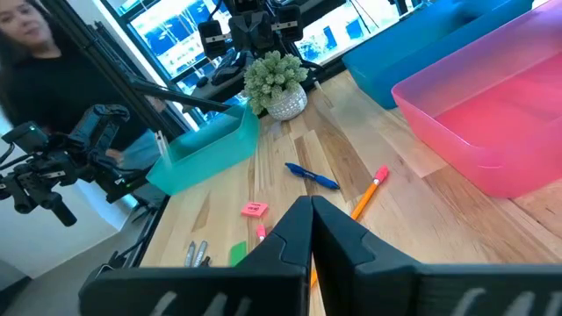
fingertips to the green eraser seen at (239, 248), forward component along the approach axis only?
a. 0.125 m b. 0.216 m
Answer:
b.
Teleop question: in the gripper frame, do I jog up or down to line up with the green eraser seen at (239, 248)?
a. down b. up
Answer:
a.
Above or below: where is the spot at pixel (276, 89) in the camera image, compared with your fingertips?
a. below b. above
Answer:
b.
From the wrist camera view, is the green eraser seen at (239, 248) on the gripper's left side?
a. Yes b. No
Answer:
a.
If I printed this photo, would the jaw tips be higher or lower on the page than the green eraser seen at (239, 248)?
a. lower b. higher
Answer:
b.
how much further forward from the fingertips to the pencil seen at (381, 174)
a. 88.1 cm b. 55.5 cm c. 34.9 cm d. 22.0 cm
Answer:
d.
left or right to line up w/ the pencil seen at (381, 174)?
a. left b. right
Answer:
b.
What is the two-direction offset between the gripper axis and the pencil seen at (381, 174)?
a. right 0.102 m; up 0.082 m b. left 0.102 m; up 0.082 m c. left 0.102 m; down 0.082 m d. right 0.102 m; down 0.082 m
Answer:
d.
